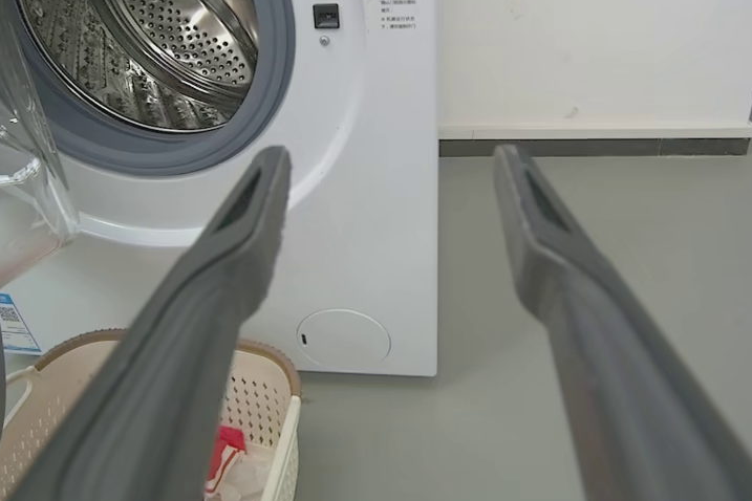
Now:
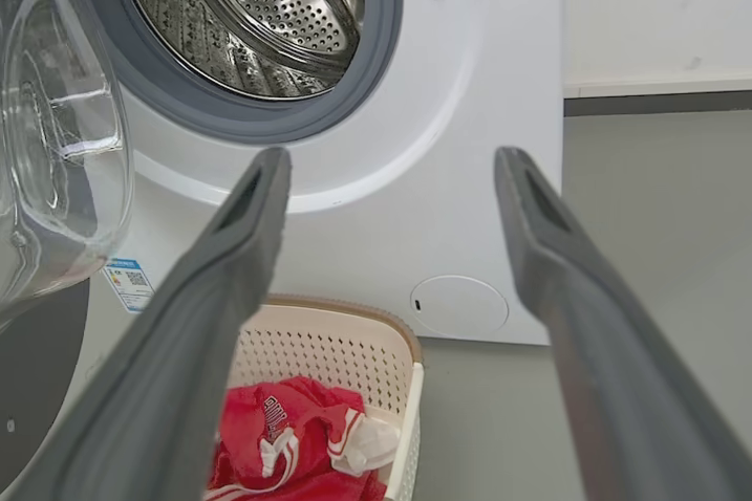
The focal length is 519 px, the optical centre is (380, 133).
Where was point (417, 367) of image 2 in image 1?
[295, 400]
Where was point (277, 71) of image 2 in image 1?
[178, 101]
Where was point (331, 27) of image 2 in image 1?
[237, 61]
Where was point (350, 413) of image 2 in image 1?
[228, 450]
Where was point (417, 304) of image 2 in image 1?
[304, 338]
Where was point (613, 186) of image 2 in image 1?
[499, 223]
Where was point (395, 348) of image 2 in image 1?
[275, 382]
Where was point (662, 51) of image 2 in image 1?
[546, 101]
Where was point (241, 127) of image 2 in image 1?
[133, 158]
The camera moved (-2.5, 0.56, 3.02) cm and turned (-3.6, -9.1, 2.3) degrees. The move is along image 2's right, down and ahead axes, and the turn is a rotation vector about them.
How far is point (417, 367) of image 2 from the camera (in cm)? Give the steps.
Match in image 1: (295, 400)
Lens distortion: small
With the camera's turn undone = (295, 400) rotated by (3.6, 9.1, -2.3) degrees = (389, 359)
Disparity in x = 389 - 417 = -28 px
Pixels from centre = 389 - 380 = 9 px
Depth = (focal length · move right - pixels from centre · move ahead) / disparity = (519 · (-2.5) - 9 · 3.02) / (-28) = (-1297.5 - 27.18) / (-28) = -1324.68 / (-28) = 47.3 cm
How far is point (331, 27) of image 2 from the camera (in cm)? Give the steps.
Match in image 1: (237, 61)
Lens distortion: small
With the camera's turn undone = (237, 61) rotated by (3.6, 9.1, -2.3) degrees = (318, 34)
Disparity in x = 318 - 331 = -13 px
Pixels from centre = 318 - 380 = -62 px
Depth = (focal length · move right - pixels from centre · move ahead) / disparity = (519 · (-2.5) - (-62) · 3.02) / (-13) = (-1297.5 - (-187.24)) / (-13) = -1110.26 / (-13) = 85.4 cm
